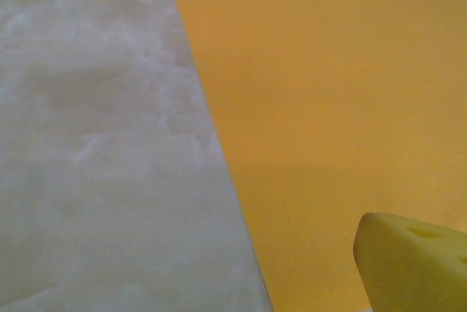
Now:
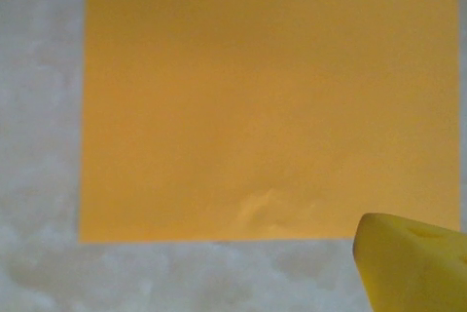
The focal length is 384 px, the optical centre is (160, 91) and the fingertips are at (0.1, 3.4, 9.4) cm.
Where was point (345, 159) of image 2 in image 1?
out of view
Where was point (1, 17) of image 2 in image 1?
[128, 103]
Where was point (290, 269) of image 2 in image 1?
out of view
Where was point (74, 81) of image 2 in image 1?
[211, 143]
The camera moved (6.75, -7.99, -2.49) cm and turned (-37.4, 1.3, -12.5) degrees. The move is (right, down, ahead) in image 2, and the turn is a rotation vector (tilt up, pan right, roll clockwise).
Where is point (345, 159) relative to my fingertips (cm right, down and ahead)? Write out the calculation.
Match in image 1: out of view, so can't triangulate
Depth by eye: about 19.3 cm
Right of the camera = (x - centre x) * depth / focal length = (345 - 160) * 19.3 / 384 = 9.3 cm
Down from the camera = (y - centre y) * depth / focal length = (159 - 91) * 19.3 / 384 = 3.4 cm
From the fingertips = (right, down, depth) - fingertips = (9.3, 3.4, 19.3) - (0.1, 3.4, 9.4) = (9.2, 0.0, 9.9) cm
Would the fingertips close on that exact spot? no
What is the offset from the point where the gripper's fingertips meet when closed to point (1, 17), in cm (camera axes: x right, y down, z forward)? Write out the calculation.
Match in image 1: (128, 103)
Lens distortion: small
Corrected for the turn = (128, 103) rotated by (37.4, -1.3, 12.5) degrees = (141, -193)
Parallax in y = -193 - 17 = -210 px
Pixels from centre = -193 - 91 = -284 px
Depth = (focal length * move down - pixels from centre * move ahead) / parallax = (384 * (-7.99) - (-284) * (-2.49)) / (-210) = (-3068.16 - 707.16) / (-210) = -3775.32 / (-210) = 18.0 cm
Right of the camera = (x - centre x) * depth / focal length = (1 - 160) * 18.0 / 384 = -7.5 cm
Down from the camera = (y - centre y) * depth / focal length = (17 - 91) * 18.0 / 384 = -3.5 cm
From the fingertips = (right, down, depth) - fingertips = (-7.5, -3.5, 18.0) - (0.1, 3.4, 9.4) = (-7.6, -6.9, 8.6) cm
Would the fingertips close on that exact spot? no
